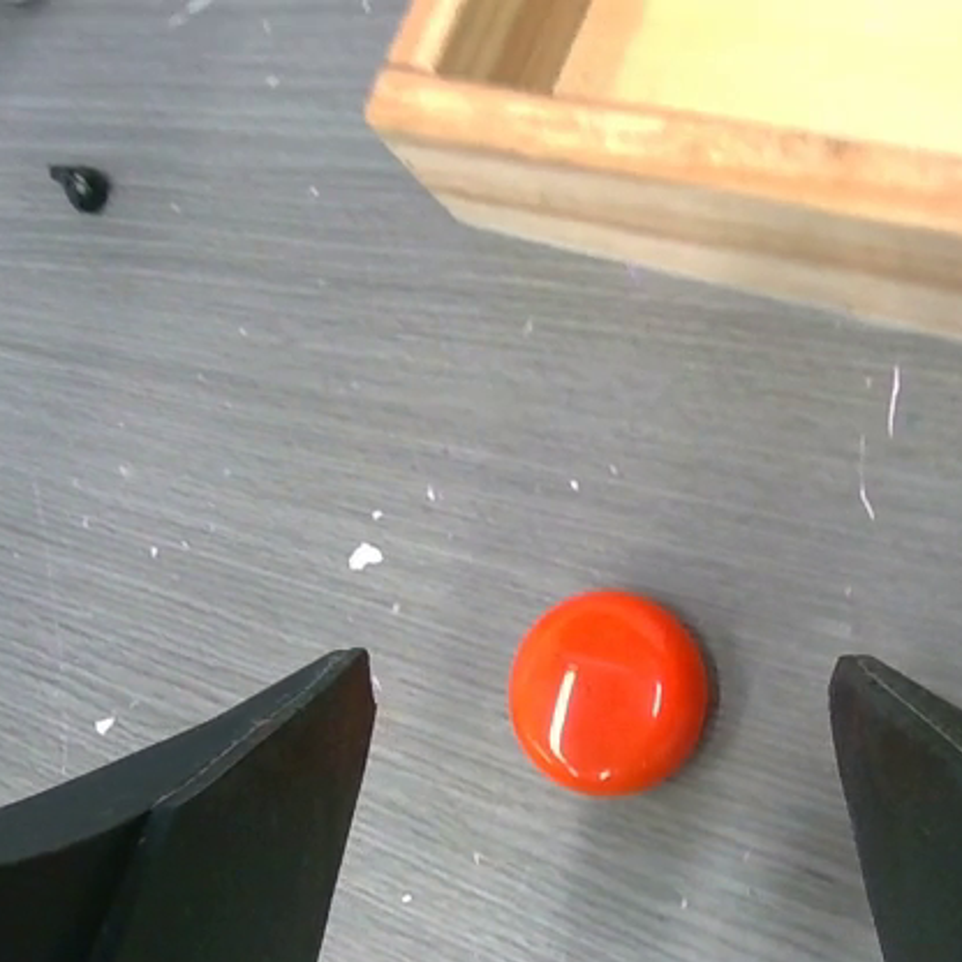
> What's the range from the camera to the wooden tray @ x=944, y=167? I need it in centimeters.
About 17.6 centimeters
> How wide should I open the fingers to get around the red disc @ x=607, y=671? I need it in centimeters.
About 4.7 centimeters
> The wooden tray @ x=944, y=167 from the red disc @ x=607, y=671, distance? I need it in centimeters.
About 12.7 centimeters
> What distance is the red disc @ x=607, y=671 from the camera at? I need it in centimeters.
About 21.2 centimeters
